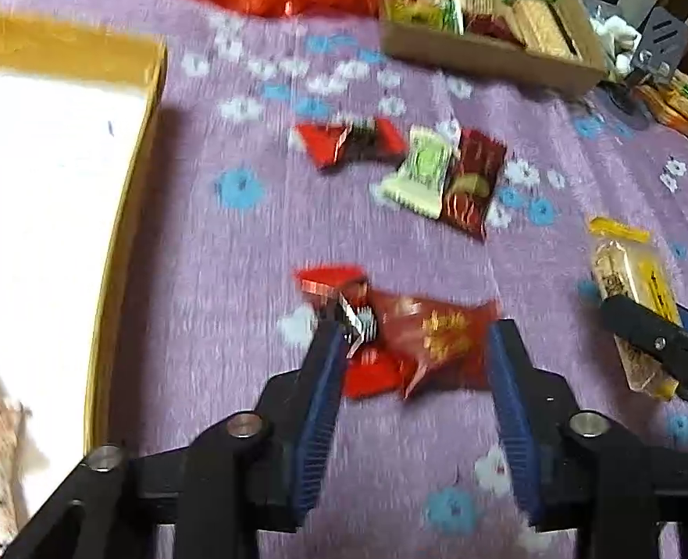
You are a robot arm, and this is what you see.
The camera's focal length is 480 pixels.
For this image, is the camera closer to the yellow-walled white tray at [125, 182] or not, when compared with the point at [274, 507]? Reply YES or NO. NO
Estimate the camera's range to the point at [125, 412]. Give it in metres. 0.166
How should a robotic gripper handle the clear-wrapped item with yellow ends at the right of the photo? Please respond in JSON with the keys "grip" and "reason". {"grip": "gentle, with light and even pressure", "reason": "the contents may be crumbly and the thin wrapper could tear"}
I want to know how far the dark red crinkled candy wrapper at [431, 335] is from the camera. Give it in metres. 0.192
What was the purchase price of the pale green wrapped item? The photo cannot show its price.
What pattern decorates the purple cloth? Blue and white flowers.
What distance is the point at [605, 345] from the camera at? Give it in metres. 0.251
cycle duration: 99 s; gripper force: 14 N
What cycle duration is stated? 99 s
